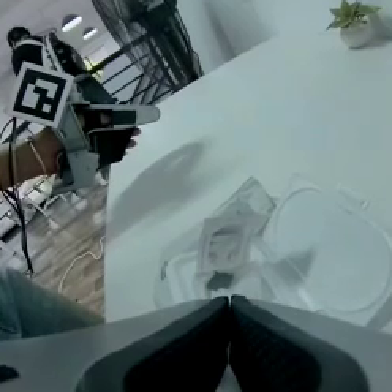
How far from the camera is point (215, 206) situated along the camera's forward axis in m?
0.25

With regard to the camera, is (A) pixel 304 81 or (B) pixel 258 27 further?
(B) pixel 258 27

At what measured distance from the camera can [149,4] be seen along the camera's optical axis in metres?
0.82

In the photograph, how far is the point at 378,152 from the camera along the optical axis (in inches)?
7.07

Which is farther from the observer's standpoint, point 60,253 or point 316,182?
point 60,253

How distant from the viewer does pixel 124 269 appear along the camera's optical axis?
25.5 centimetres

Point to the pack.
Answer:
[228,242]

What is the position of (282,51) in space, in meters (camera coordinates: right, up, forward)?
(0.202, 0.354, 0.498)

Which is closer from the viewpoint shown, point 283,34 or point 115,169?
point 115,169

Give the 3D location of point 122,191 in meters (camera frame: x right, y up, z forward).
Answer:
(-0.117, 0.006, 0.380)

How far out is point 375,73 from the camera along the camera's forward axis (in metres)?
0.26

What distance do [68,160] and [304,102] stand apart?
32.2cm

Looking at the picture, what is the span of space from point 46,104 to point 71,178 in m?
0.10

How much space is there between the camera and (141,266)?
24.3 cm

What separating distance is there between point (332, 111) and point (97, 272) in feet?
5.44

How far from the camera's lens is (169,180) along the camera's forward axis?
0.33 m

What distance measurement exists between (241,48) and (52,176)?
905mm

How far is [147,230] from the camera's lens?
27.9cm
